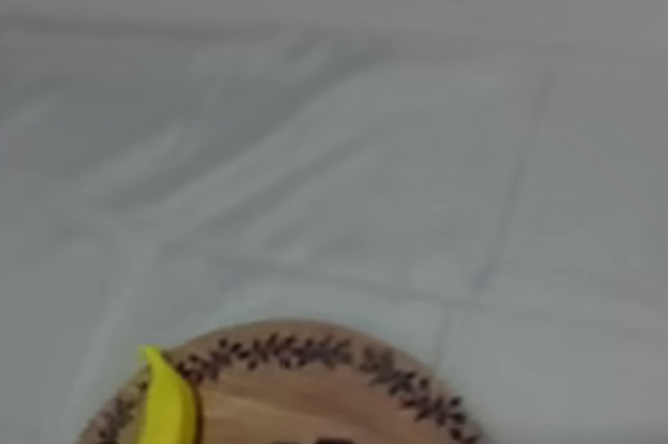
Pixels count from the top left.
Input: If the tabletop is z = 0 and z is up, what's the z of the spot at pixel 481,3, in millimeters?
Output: 37
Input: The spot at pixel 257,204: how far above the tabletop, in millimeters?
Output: 0
